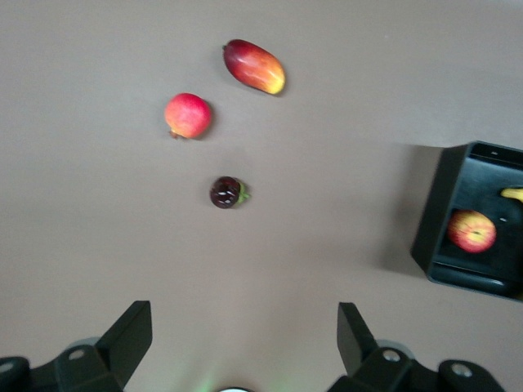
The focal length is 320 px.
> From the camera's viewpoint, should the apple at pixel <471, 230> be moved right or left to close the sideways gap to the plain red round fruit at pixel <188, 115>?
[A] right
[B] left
B
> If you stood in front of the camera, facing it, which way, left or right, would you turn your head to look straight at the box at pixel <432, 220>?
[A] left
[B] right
A
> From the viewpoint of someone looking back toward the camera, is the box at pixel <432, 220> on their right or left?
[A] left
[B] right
A
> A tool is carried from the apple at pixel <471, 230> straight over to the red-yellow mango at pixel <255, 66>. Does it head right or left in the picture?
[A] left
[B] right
A
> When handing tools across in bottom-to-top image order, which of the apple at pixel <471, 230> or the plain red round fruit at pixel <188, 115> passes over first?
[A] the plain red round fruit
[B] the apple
B
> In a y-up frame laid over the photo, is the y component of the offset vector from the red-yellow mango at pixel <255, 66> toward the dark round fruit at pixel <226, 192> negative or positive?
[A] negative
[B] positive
A
